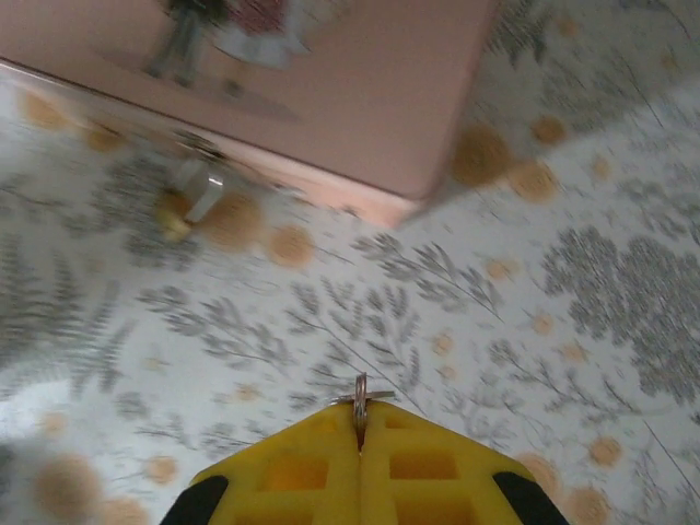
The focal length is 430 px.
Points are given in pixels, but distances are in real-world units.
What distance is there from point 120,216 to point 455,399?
0.251 metres

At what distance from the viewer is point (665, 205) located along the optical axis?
0.299 metres

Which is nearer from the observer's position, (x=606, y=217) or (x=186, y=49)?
(x=186, y=49)

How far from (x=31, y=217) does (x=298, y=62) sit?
0.684 ft

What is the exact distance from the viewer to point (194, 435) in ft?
0.881

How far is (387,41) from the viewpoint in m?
0.210

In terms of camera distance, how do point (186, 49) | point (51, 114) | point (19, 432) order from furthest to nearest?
point (51, 114) > point (19, 432) > point (186, 49)

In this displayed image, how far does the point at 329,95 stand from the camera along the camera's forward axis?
0.206 m

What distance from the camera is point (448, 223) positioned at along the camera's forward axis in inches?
11.43

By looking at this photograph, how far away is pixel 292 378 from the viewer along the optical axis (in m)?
0.275

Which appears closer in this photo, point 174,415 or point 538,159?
point 174,415

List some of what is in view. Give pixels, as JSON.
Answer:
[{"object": "small key", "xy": [360, 396]}]

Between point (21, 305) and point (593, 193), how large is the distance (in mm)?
390

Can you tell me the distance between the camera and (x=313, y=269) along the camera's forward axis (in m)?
0.283

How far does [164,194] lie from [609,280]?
298 millimetres

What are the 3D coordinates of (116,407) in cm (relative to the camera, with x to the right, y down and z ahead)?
(-15.0, 9.2, 26.8)

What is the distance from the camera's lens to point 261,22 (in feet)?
0.682

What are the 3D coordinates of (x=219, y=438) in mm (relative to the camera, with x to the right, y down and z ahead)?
(-85, 112, 269)
